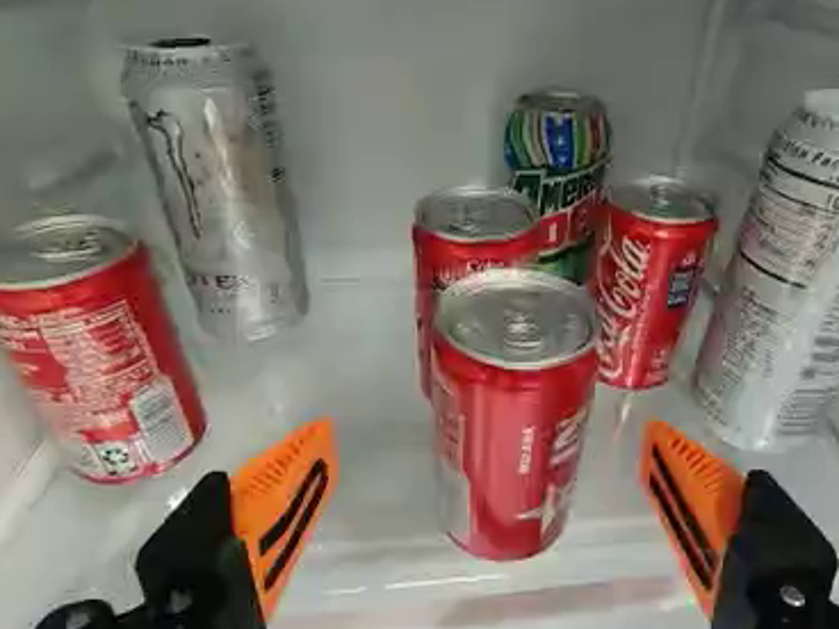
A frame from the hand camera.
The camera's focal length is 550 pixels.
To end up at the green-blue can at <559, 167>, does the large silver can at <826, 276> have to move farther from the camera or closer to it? farther
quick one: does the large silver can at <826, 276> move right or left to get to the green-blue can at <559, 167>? left
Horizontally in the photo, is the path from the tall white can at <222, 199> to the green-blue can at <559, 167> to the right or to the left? right
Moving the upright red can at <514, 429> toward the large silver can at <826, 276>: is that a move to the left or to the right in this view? right
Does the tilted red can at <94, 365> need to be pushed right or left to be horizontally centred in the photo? right
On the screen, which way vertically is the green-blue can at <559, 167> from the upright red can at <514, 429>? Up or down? up
